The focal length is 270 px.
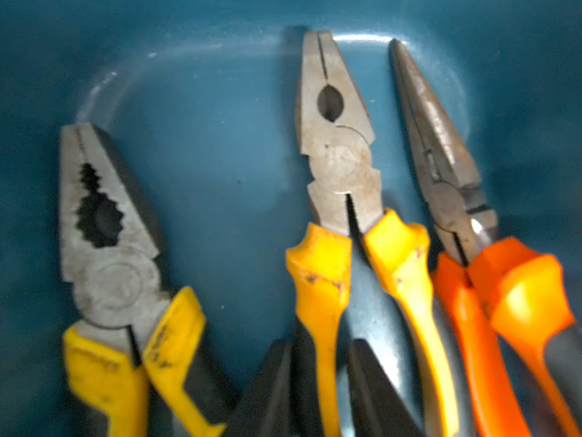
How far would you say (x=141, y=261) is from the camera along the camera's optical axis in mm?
78

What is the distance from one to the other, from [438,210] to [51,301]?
0.116m

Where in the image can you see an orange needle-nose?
(446, 172)

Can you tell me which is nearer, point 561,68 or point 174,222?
point 561,68

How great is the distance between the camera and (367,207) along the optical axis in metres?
0.082

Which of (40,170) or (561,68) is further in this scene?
(40,170)

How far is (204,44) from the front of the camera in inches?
3.53

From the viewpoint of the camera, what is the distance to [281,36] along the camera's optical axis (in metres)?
0.089

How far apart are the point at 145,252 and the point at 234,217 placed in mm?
28

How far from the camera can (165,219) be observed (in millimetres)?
96

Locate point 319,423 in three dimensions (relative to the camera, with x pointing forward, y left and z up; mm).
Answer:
(79, -8, -54)

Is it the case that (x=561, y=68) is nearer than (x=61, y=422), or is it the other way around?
(x=561, y=68)

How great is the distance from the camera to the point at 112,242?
8.1cm

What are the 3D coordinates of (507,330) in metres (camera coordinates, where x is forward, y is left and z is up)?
(0.065, -0.056, -0.027)

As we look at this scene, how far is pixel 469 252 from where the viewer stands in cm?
7.7

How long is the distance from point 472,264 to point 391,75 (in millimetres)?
67

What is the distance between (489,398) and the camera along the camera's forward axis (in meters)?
0.081

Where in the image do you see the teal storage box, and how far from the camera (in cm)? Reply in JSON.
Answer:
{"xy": [211, 143], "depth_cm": 9.5}

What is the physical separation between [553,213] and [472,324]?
1.49 inches
